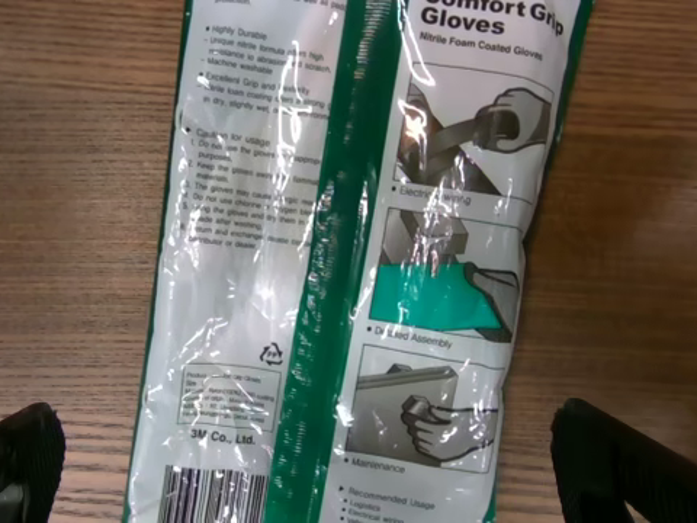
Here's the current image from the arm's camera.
**wrist view, fingers at the barcode seen at x=209, y=496, up or down?**
Down.

**Where does the package seen at x=371, y=109 lie vertically with respect to the gripper's line of approach, according to the wrist camera? Roughly is fine. Don't use digits.**
Five centimetres up.

**Give the horizontal offset in the image from the fingertips to the package seen at x=371, y=109. Roughly is fine. Don't use digits.**
Two centimetres right.

**How far should you strafe to line up with the barcode seen at x=209, y=496? Roughly is fine. Don't use digits.**
Three centimetres left.

**remaining fingertip advance to the barcode seen at x=209, y=496? Roughly is fine. Don't use digits.**
Four centimetres.

